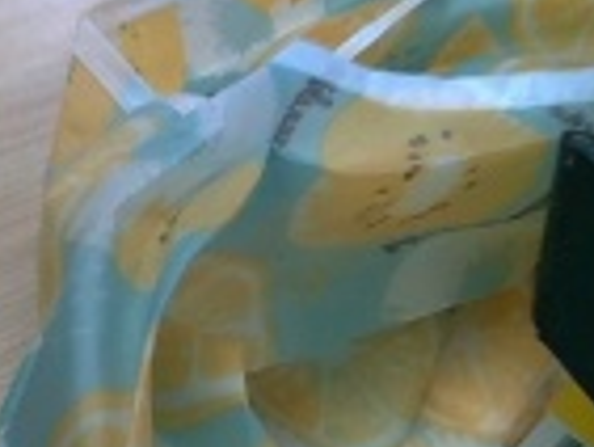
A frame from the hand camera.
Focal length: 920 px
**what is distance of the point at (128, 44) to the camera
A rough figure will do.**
About 0.19 metres

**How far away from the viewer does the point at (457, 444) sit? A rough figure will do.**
About 0.21 metres

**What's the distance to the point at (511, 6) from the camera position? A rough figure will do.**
About 0.23 metres

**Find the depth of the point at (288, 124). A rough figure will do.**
About 0.15 metres

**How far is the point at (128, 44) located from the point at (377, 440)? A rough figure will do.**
About 0.10 metres

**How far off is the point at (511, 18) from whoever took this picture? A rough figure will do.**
About 0.23 metres

